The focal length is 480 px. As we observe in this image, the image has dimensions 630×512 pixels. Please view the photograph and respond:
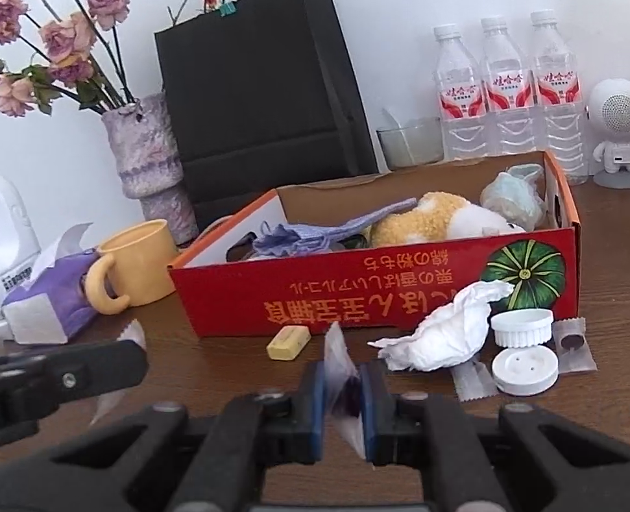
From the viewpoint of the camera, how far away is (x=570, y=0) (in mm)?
496

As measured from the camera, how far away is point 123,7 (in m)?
0.57

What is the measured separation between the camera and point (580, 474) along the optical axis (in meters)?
0.06

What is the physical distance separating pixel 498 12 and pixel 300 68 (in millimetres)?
271

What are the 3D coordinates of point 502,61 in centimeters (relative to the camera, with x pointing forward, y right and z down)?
(52.8, 22.8, -24.1)

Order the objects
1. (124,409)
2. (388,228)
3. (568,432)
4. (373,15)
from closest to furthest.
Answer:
(568,432)
(124,409)
(388,228)
(373,15)

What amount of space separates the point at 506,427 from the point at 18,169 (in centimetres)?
122.0

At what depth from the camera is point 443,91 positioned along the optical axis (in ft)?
1.85

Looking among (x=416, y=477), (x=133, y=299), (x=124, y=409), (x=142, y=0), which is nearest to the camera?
(x=416, y=477)

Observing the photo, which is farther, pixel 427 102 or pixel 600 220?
pixel 427 102

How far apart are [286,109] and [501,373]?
1.433 feet

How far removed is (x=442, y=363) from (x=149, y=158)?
0.58m

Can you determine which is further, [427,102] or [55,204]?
[55,204]

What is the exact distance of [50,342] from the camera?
19.65 inches

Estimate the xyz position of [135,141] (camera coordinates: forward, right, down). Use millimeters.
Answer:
(690, -276, -174)

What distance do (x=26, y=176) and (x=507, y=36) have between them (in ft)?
3.44

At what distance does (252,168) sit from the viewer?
2.107 feet

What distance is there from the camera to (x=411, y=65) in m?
0.62

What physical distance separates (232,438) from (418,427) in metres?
0.04

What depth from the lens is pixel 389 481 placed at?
0.738ft

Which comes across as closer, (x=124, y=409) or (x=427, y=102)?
(x=124, y=409)

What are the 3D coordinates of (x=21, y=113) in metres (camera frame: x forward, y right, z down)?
(0.623, -0.457, -0.218)

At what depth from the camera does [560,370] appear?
0.25 metres
